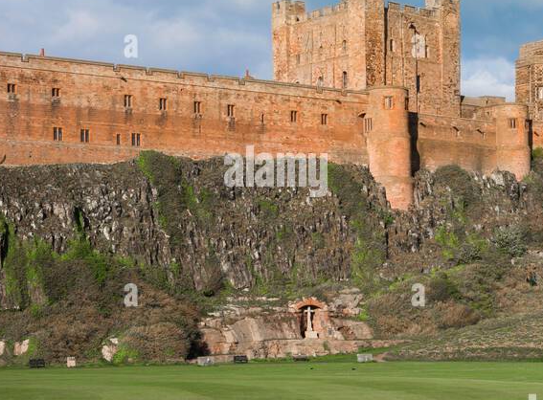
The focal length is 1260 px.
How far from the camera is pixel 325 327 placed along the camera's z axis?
7621cm

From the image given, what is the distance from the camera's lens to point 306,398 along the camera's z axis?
3677 centimetres

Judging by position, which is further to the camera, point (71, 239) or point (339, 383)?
point (71, 239)

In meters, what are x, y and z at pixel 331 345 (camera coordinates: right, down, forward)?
(3.53, 8.55, 73.76)

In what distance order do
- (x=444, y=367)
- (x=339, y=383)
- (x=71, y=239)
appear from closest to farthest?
(x=339, y=383), (x=444, y=367), (x=71, y=239)

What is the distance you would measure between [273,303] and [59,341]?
1456 cm

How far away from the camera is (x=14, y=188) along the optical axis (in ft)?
258

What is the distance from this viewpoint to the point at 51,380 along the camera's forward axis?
5001 centimetres

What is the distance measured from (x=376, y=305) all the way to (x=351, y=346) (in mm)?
5449

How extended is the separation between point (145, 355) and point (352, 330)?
13.6 metres

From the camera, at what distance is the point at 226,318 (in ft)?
249

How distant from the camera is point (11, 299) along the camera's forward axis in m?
74.9

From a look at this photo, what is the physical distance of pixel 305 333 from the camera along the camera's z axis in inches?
3003

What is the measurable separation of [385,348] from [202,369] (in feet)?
56.6

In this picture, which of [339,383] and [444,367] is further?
[444,367]

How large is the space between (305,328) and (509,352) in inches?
644

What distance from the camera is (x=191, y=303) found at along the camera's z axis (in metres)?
76.9

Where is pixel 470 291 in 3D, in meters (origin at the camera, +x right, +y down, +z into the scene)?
(12.56, 5.77, 79.45)

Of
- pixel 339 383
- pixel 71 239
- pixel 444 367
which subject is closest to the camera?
pixel 339 383

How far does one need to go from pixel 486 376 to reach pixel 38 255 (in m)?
37.9

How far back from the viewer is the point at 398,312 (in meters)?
77.5

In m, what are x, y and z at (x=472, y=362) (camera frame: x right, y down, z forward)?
(9.55, 7.71, 59.78)
